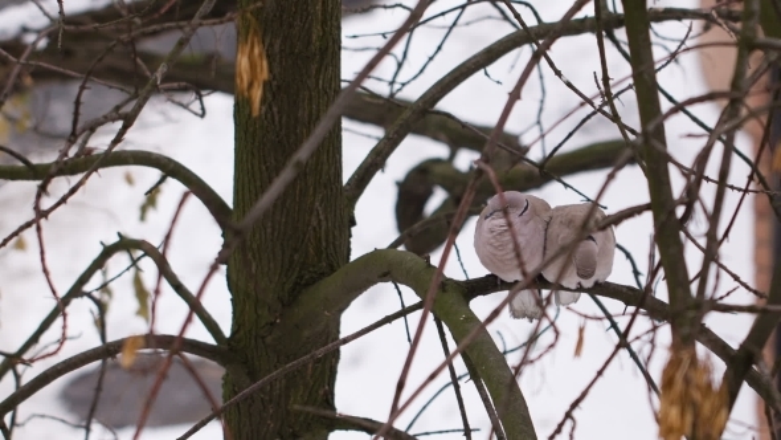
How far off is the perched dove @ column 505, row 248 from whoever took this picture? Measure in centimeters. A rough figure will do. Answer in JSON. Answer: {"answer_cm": 202}
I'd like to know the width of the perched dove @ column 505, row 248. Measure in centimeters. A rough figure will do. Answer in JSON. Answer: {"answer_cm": 10}
